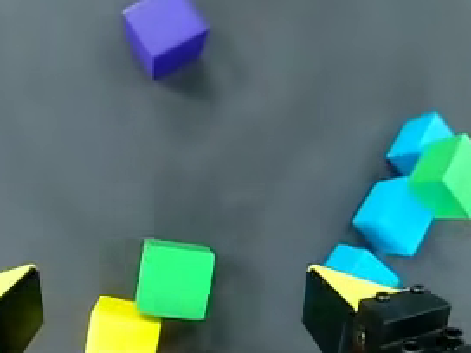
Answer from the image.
Suppose the yellow cube seen at <125, 340> gets flicked horizontally so it crosses the whole picture before leaving. Does it go right or left? Answer: right
If you were moving the yellow cube seen at <125, 340> instead, would you move it left or right, as the camera sees it, to put it dead centre? Answer: right
